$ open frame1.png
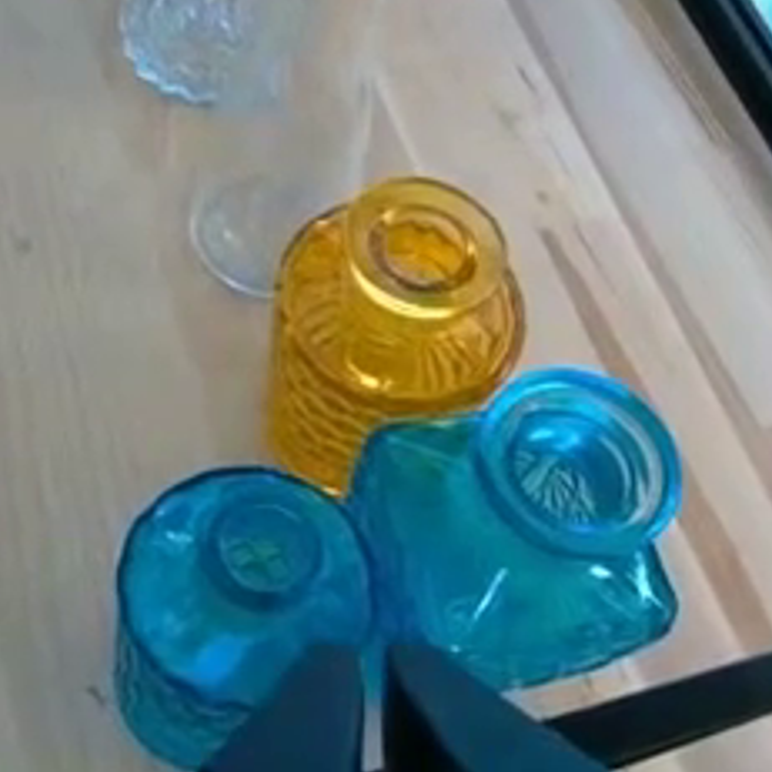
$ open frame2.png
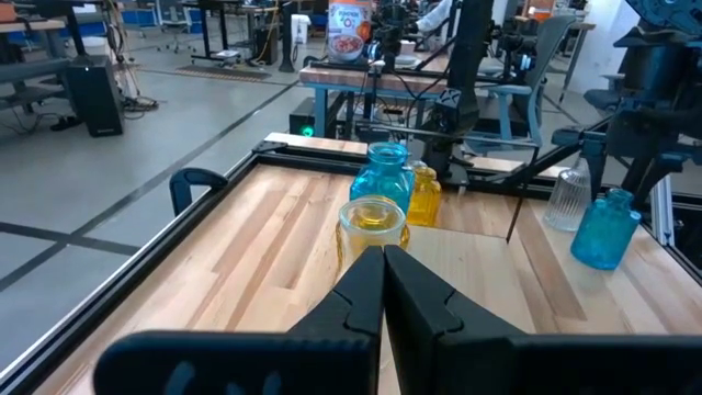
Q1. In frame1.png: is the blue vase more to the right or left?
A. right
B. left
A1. A.

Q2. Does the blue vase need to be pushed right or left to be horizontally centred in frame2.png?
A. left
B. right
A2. A.

